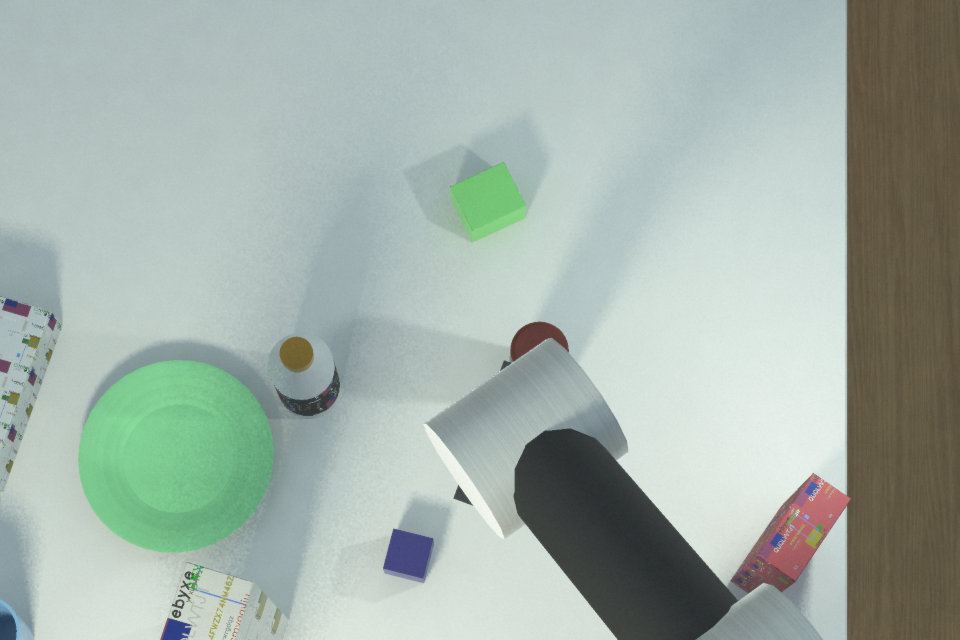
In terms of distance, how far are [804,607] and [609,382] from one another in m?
0.282

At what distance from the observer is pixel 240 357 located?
1.944 m

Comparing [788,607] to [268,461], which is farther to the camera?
[268,461]

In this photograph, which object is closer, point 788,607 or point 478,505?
point 788,607

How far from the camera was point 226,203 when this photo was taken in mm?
1982

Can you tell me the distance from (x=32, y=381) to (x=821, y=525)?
0.751 meters

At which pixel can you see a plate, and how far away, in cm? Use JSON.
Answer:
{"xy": [176, 456], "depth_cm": 191.6}

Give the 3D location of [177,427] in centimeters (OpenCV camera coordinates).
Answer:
(-29.1, 10.3, 192.3)

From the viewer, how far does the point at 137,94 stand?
2.010m

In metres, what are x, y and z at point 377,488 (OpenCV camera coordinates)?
(-0.098, 0.161, 1.913)

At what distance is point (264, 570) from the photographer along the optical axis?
1.893m

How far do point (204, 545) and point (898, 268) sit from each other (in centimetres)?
137.8

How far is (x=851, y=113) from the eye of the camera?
2.968m

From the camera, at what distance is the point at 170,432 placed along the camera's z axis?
6.304 feet

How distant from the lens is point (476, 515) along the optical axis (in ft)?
6.255

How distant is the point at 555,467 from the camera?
1.472 meters

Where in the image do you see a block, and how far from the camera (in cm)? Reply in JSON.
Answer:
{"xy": [488, 202], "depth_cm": 193.9}

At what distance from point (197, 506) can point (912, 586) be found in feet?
4.150
